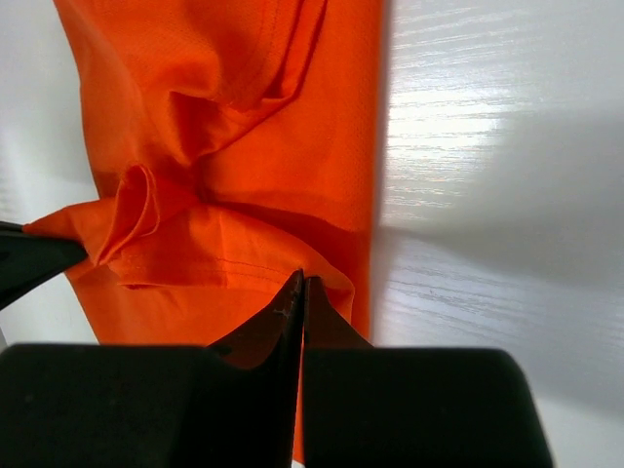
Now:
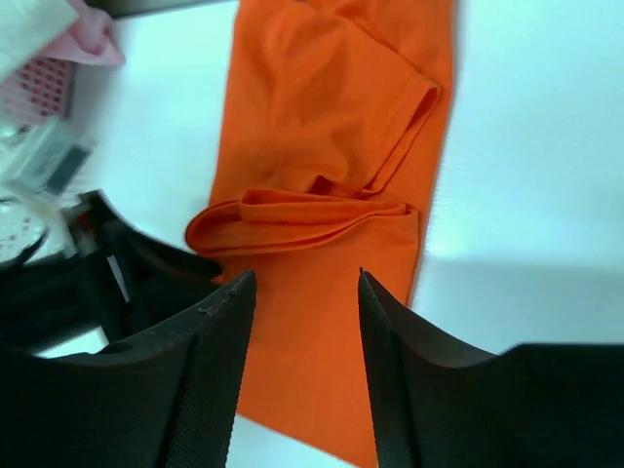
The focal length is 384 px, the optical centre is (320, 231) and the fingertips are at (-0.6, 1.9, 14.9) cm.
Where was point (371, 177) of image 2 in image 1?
[275, 72]
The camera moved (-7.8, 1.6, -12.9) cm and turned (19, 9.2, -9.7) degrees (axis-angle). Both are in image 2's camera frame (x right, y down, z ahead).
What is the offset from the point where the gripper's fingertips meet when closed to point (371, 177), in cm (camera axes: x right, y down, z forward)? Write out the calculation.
Match in image 1: (275, 72)
Lens distortion: small
With the camera's turn undone = (275, 72) rotated by (-19, -9.2, 9.7) degrees = (233, 195)
Disparity in x = 233 - 371 = -138 px
Pixels from centre = 233 - 320 = -87 px
Depth = (focal length · move right - pixels from centre · move ahead) / disparity = (384 · (-7.8) - (-87) · (-12.9)) / (-138) = (-2995.2 - 1122.3) / (-138) = -4117.5 / (-138) = 29.8 cm
Right of the camera = (x - centre x) · depth / focal length = (371 - 320) · 29.8 / 384 = 4.0 cm
Down from the camera = (y - centre y) · depth / focal length = (177 - 231) · 29.8 / 384 = -4.2 cm
Offset = (right, down, depth) - fingertips = (4.0, -4.2, 29.8) - (-0.6, 1.9, 14.9) = (4.6, -6.1, 14.9) cm
Between the fingers? no
